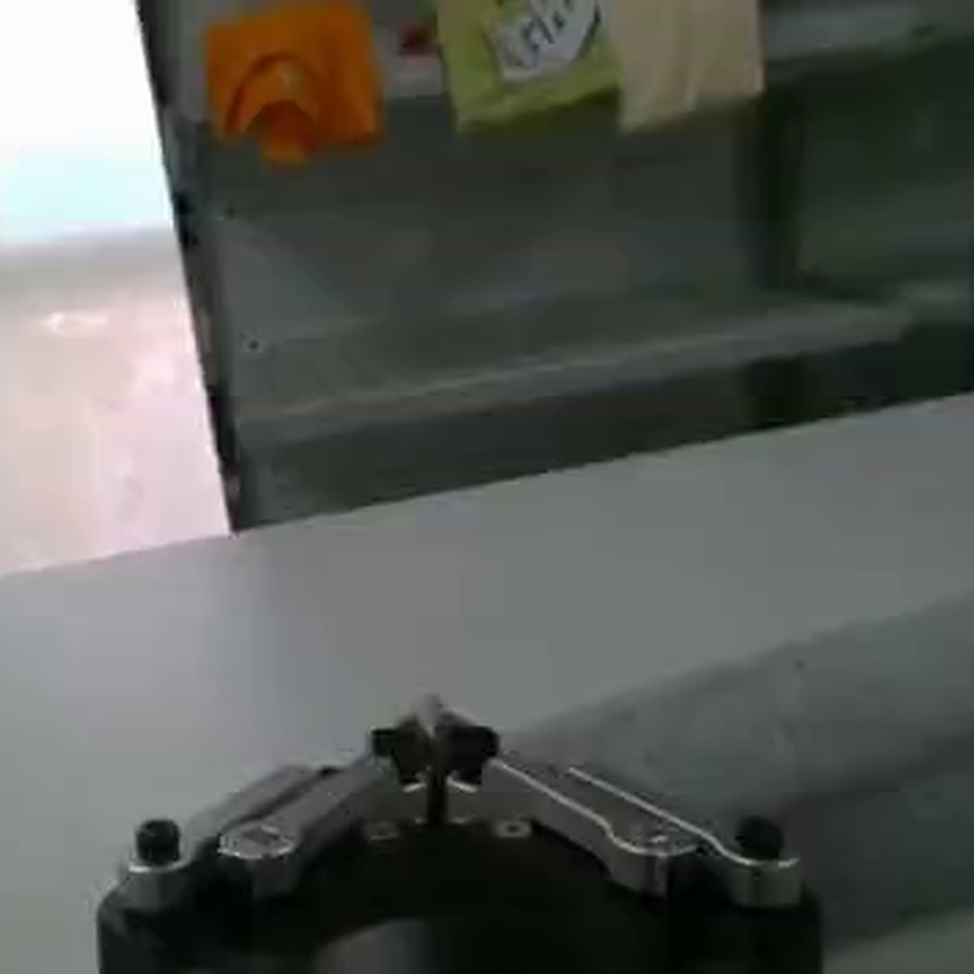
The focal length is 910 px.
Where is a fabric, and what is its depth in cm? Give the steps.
Pixel: (295, 89)
Edge pixels: (210, 98), (376, 70)
Size in pixels = sqrt((376 - 210)^2 + (98 - 70)^2) = 168 px
Physical size: about 18.0 cm
Distance = focal length * physical size / size in pixels = 910 * 18.0 / 168 = 97.5 cm
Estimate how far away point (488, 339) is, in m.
1.269
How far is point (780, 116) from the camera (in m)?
1.398
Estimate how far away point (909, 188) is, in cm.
118.3
